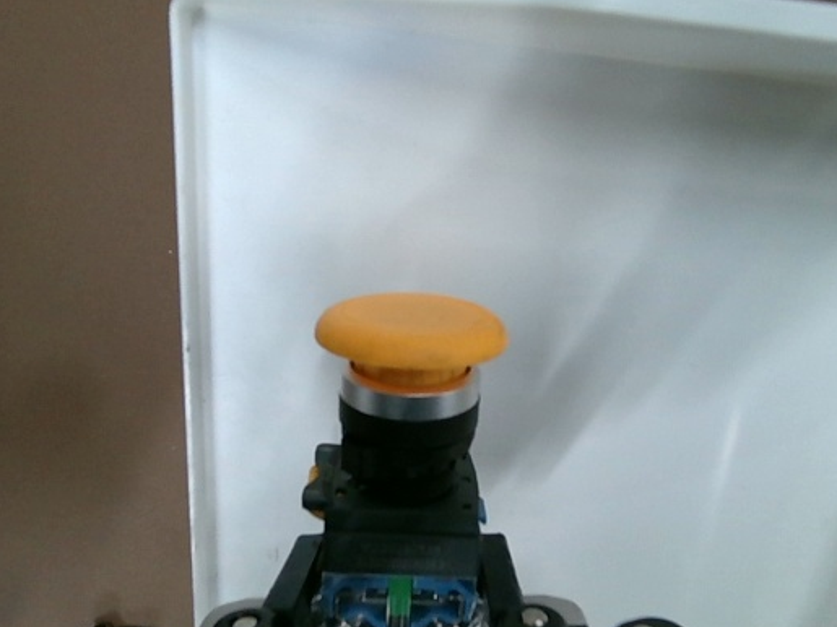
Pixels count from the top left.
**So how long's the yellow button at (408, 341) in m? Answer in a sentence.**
The longest visible dimension of the yellow button at (408, 341) is 0.041m.

